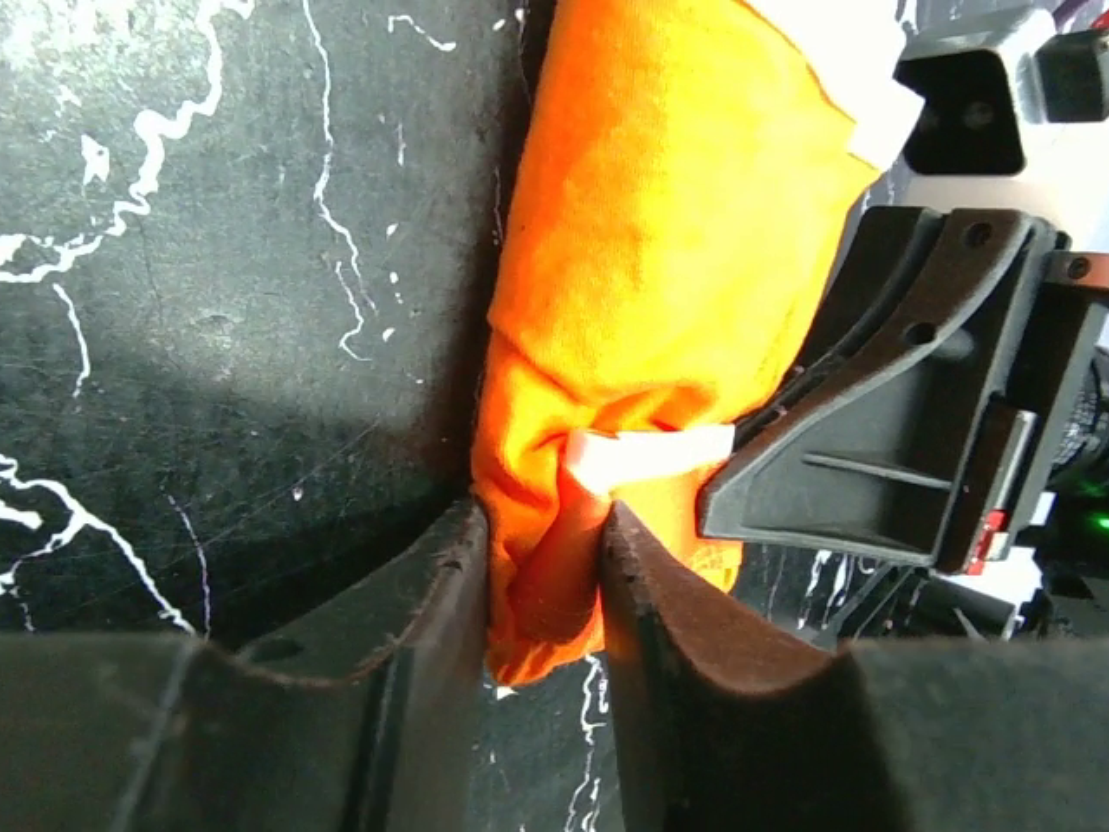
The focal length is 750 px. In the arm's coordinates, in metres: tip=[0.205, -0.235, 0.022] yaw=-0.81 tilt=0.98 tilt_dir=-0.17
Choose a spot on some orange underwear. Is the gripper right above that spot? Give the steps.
Orange underwear: pixel (666, 260)
Spot straight below the gripper: (541, 512)
Error right in the picture ≈ 0.014 m
Error up in the picture ≈ 0.050 m
Picture right, in the arm's axes = (cos(yaw), sin(yaw)) = (cos(-0.81), sin(-0.81)) = (0.689, -0.724)
Picture up, in the arm's axes = (-sin(yaw), cos(yaw)) = (0.724, 0.689)
Move = error right × picture right + error up × picture up = 0.014 × (0.689, -0.724) + 0.050 × (0.724, 0.689) = (0.046, 0.024) m
Goal = tip + move = (0.205, -0.235) + (0.046, 0.024) = (0.251, -0.211) m
Distance to move = √(0.046² + 0.024²) = 0.052 m
Lined up (within 0.02 m)? 0.052 ≥ 0.02, so no
